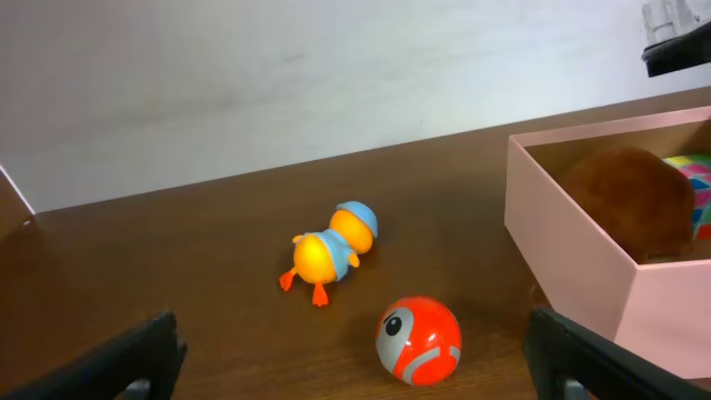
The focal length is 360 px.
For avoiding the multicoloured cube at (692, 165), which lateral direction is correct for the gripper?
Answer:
left
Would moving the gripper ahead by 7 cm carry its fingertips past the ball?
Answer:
no
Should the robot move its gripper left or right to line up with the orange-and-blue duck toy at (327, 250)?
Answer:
left
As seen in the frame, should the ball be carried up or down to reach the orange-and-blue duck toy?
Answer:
up
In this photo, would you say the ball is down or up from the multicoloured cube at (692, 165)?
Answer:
down
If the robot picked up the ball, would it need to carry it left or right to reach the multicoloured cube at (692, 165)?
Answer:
right
